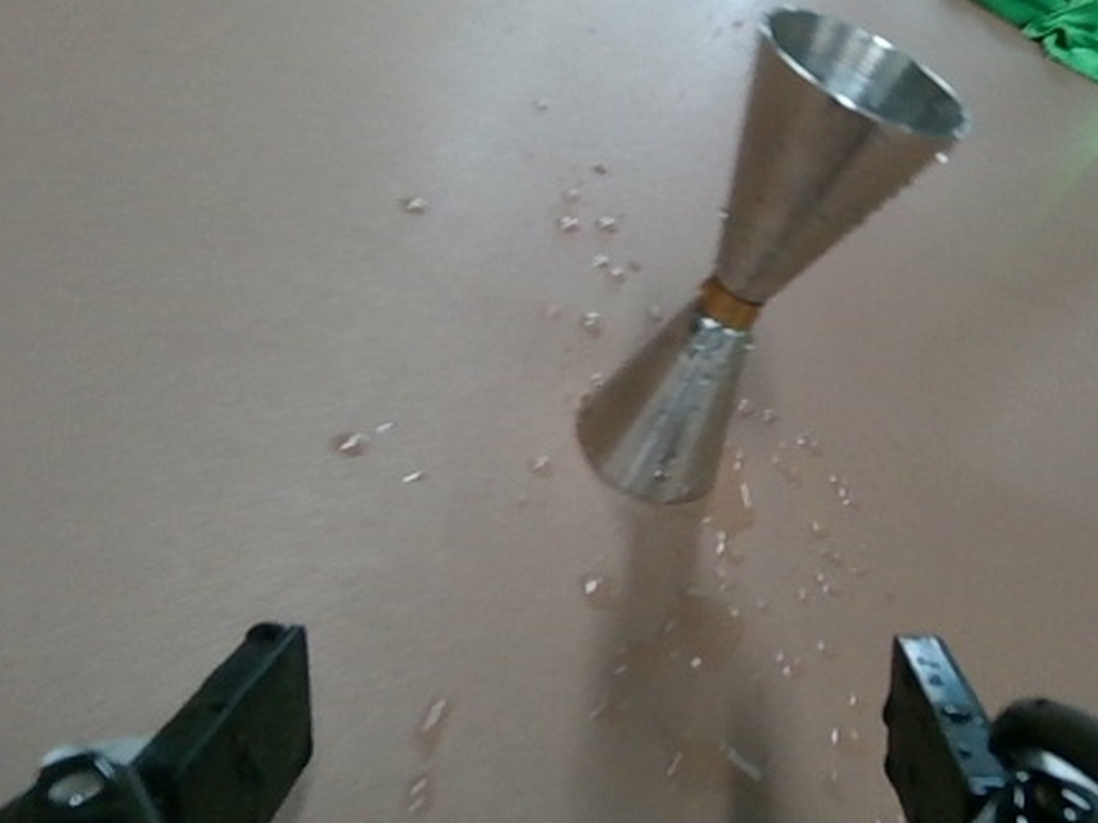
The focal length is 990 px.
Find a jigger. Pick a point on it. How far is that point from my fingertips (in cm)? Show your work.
Where the fingertips would meet: at (600, 682), depth ≈ 16.4 cm
Jigger: at (849, 118), depth ≈ 18.5 cm
Forward = object depth - fingertip depth = 18.5 - 16.4 = 2.1 cm
Right of the fingertips ≈ 4.5 cm
Down from the fingertips ≈ -9.8 cm
Total distance = sqrt(forward^2 + right^2 + down^2) = sqrt(2.1^2 + 4.5^2 + (-9.8)^2) = 11.0 cm
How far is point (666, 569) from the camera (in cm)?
23.7
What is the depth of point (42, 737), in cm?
15.6
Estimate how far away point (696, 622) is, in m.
0.228
